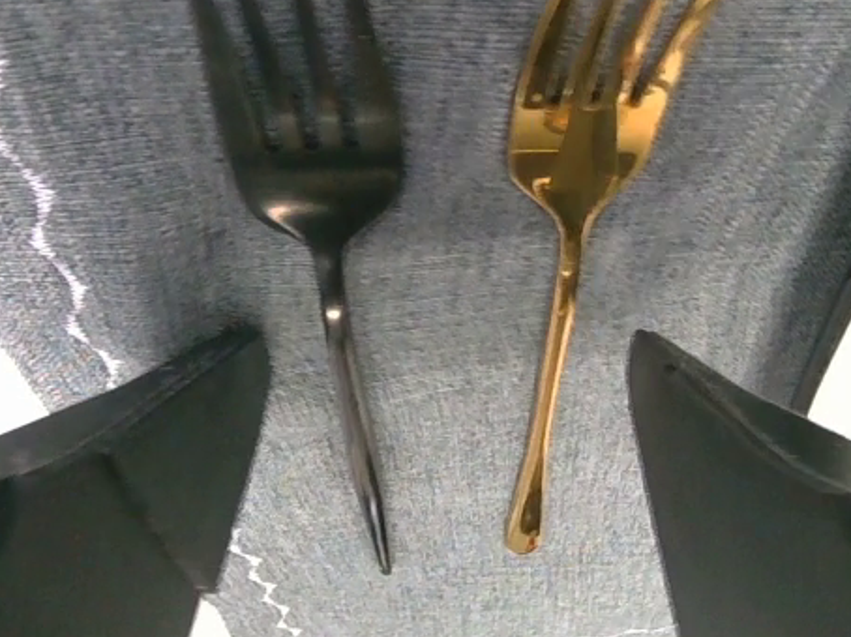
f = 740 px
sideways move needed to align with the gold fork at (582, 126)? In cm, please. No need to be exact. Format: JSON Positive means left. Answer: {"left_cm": -2}
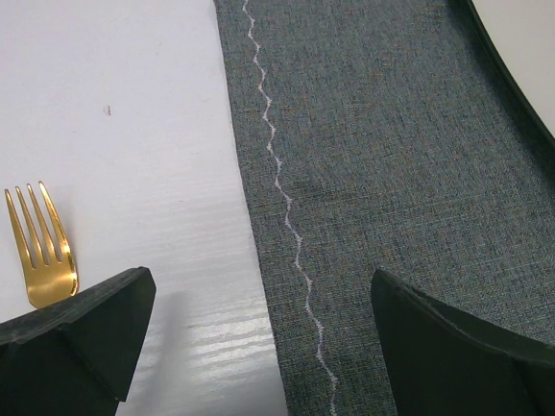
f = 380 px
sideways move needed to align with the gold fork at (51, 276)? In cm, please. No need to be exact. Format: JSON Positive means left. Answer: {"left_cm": 10}
